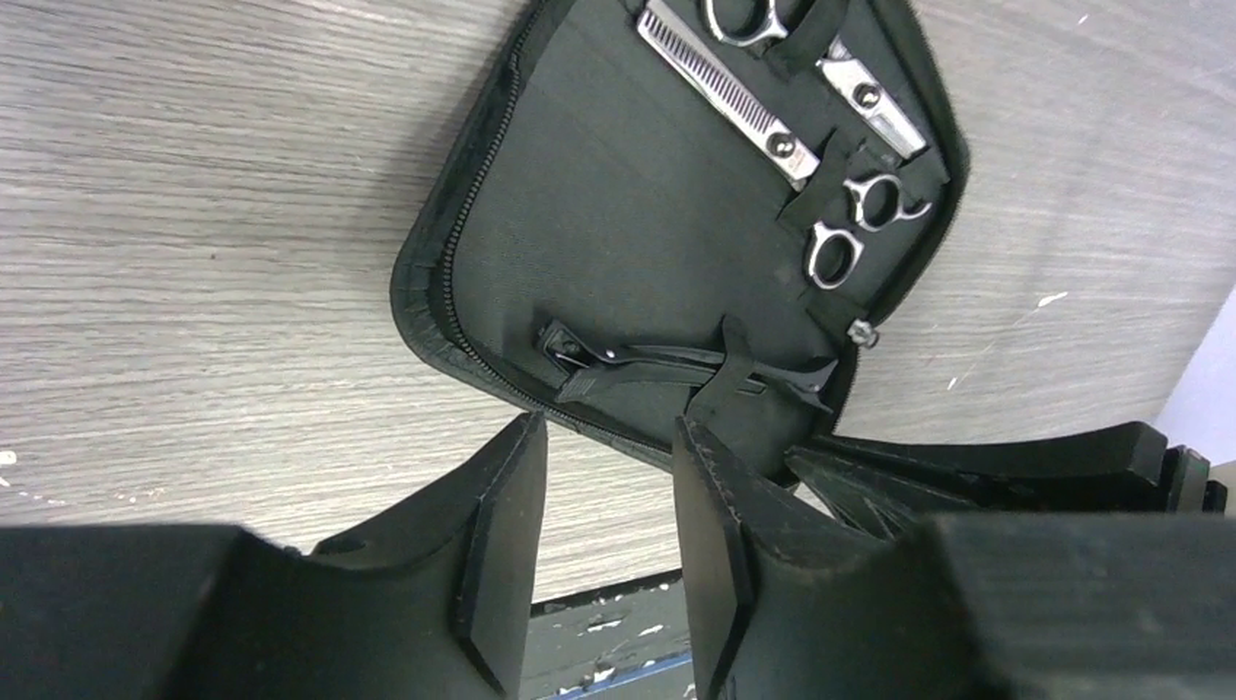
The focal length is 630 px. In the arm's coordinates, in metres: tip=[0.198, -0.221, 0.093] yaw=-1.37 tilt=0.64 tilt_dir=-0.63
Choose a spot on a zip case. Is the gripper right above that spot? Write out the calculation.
Zip case: pixel (607, 292)
Going straight down, the gripper lands at: (495, 317)
Offset right in the image ≈ 0.042 m
Offset up in the image ≈ 0.001 m
Image right, in the arm's axes = (cos(yaw), sin(yaw)) = (cos(-1.37), sin(-1.37)) = (0.199, -0.980)
Image up, in the arm's axes = (-sin(yaw), cos(yaw)) = (0.980, 0.199)
Move = offset right × image right + offset up × image up = 0.042 × (0.199, -0.980) + 0.001 × (0.980, 0.199) = (0.009, -0.041) m
New position = tip + move = (0.198, -0.221) + (0.009, -0.041) = (0.207, -0.262) m
Length of the move = √(0.009² + (-0.041)²) = 0.042 m
Lined up (within 0.02 m)? 0.042 ≥ 0.02, so no
